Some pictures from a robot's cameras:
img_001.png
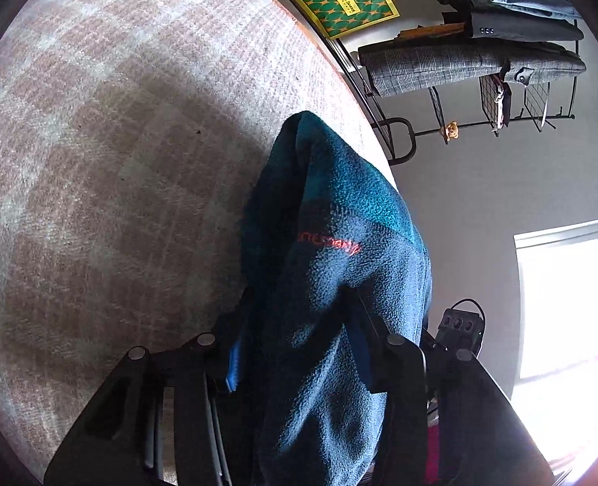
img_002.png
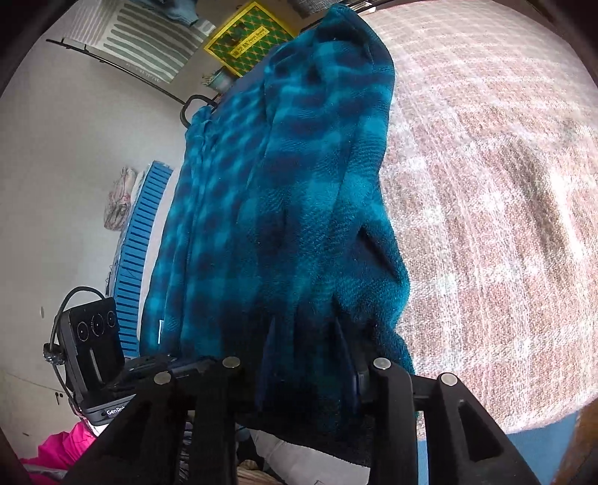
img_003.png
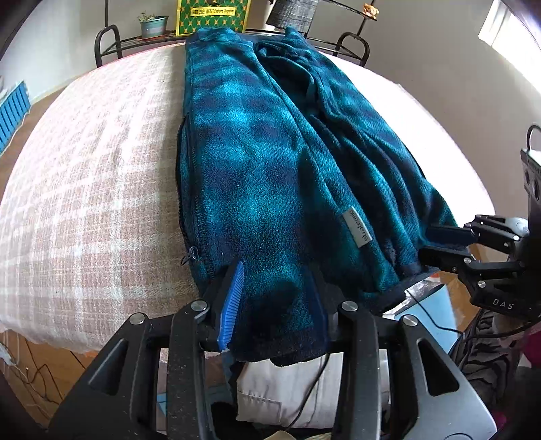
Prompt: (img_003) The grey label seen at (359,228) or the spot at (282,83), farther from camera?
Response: spot at (282,83)

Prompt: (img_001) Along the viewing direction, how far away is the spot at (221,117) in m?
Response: 0.123

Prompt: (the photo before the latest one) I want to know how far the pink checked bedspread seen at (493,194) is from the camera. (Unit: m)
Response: 0.092

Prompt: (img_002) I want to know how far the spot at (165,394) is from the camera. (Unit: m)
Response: 0.059

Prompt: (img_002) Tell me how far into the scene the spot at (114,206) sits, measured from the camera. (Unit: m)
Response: 1.640

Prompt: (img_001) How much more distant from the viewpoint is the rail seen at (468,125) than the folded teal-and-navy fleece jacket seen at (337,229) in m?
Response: 0.774

